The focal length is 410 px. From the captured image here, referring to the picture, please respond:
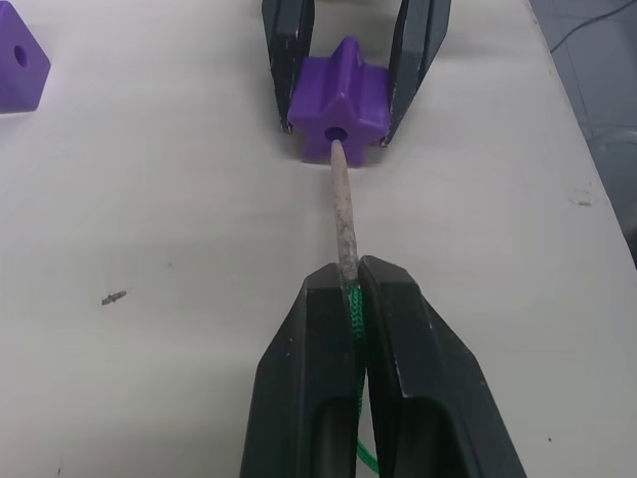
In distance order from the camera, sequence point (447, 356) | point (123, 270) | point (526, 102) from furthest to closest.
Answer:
point (526, 102), point (123, 270), point (447, 356)

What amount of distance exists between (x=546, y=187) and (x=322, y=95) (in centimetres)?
8.1

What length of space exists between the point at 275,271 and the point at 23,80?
0.12 metres

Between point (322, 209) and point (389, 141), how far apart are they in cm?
3.2

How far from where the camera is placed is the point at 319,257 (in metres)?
0.12

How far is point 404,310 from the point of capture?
0.07 metres

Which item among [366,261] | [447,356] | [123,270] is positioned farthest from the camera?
[123,270]

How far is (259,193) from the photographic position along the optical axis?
0.14m

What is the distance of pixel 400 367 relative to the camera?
60 millimetres

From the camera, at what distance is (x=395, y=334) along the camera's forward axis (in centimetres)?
6.5

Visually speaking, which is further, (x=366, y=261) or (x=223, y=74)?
(x=223, y=74)

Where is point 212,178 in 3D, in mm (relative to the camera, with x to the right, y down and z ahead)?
(-36, -21, 138)

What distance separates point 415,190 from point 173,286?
83 mm

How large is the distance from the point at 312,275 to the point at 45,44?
0.17m

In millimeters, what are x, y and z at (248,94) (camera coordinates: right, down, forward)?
(-27, -56, 156)

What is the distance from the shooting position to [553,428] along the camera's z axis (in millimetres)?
101

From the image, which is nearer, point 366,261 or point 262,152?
point 366,261

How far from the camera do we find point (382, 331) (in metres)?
0.07

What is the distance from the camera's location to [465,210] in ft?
0.43

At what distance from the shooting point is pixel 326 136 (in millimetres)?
128

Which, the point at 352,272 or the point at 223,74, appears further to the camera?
the point at 223,74

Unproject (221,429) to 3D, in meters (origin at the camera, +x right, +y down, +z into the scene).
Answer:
(-0.024, 0.048, 0.101)
